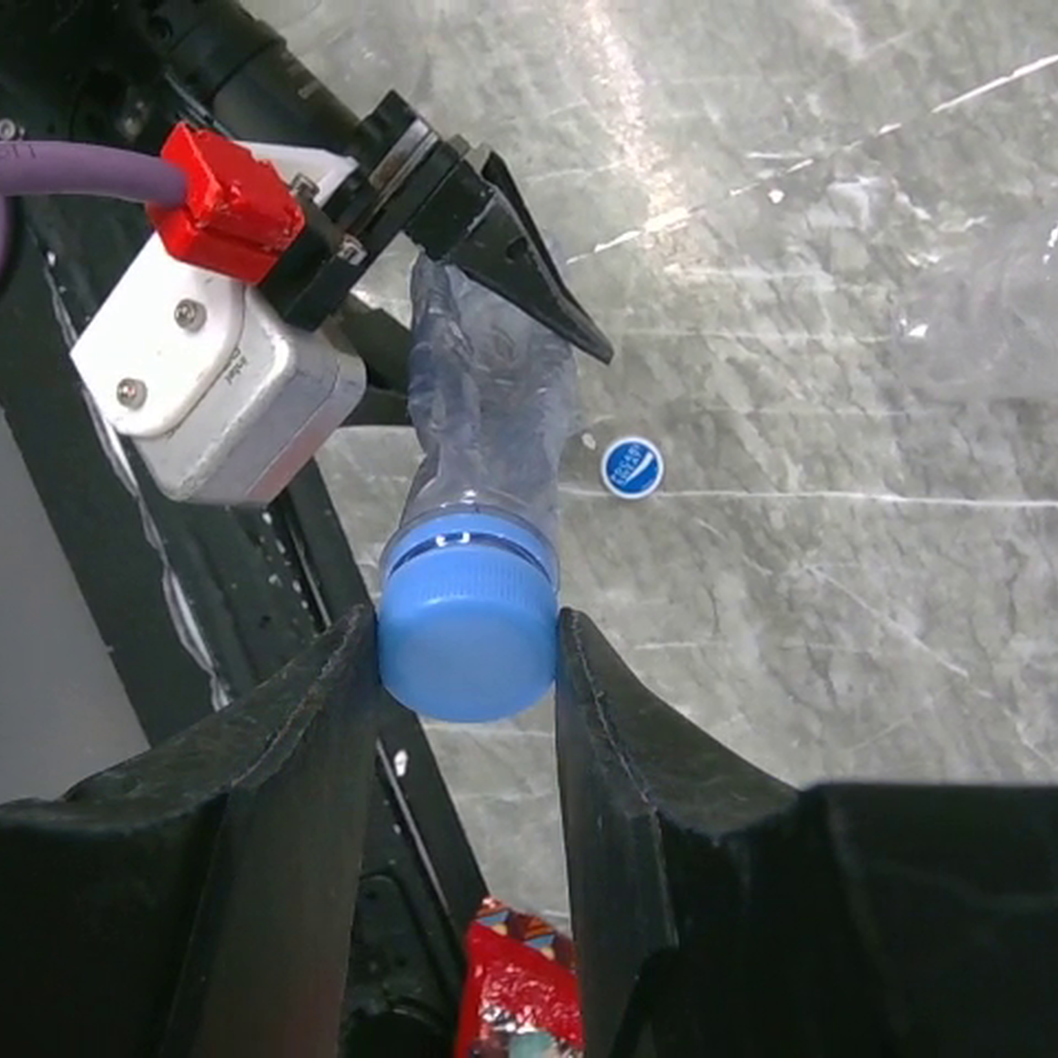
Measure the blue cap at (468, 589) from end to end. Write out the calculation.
Actual span ≈ 3.6 cm
Endpoints: (468, 514), (468, 721)
Span in the image = 721 - 514 = 207 px
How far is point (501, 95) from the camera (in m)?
0.412
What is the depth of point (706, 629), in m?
0.431
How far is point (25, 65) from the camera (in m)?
0.185
